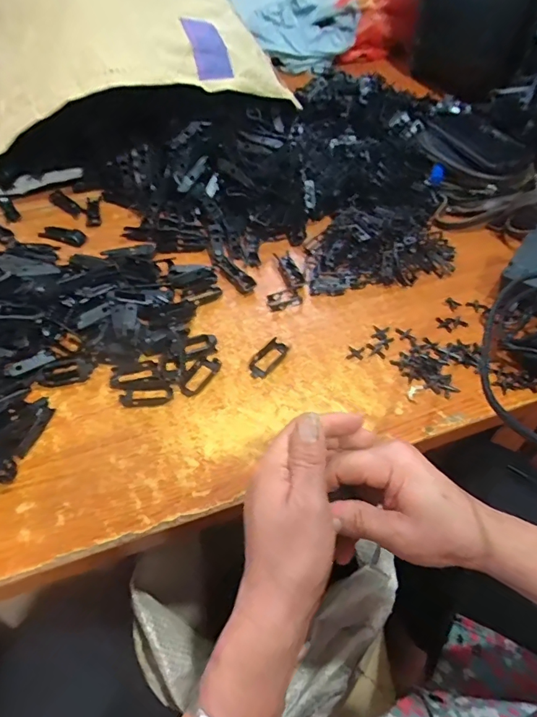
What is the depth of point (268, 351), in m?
0.45
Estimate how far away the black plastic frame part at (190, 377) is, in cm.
44.8
